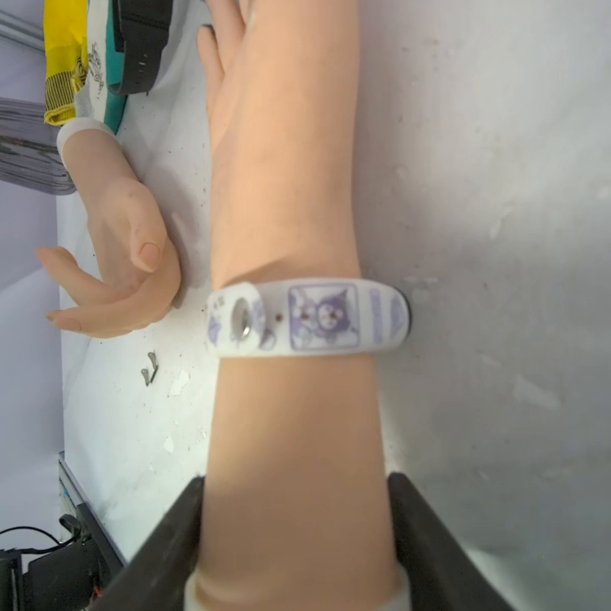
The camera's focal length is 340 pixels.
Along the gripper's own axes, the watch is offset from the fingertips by 0 cm to the right, 5 cm up and 0 cm forward.
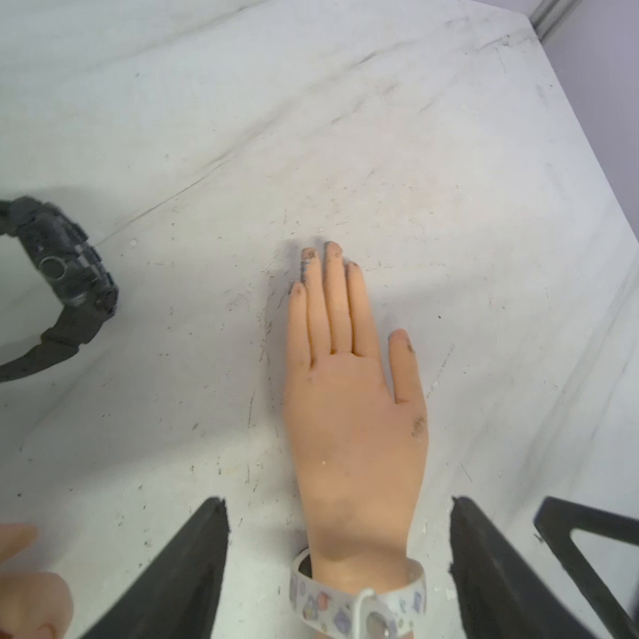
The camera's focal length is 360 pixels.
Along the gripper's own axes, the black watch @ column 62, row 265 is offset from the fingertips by 12 cm to the left, 4 cm up and 9 cm forward.
